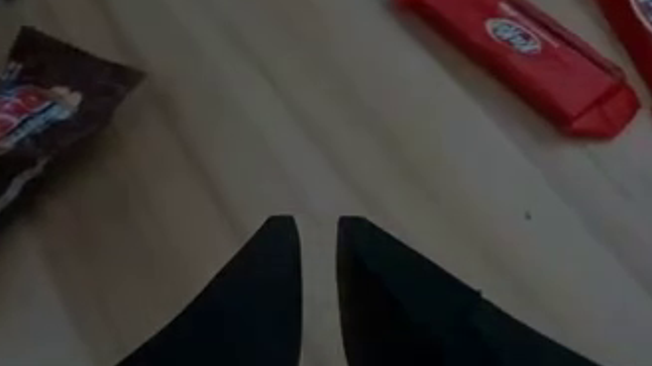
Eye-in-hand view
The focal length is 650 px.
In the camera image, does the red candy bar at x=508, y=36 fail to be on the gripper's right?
no
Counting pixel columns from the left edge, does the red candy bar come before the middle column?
no
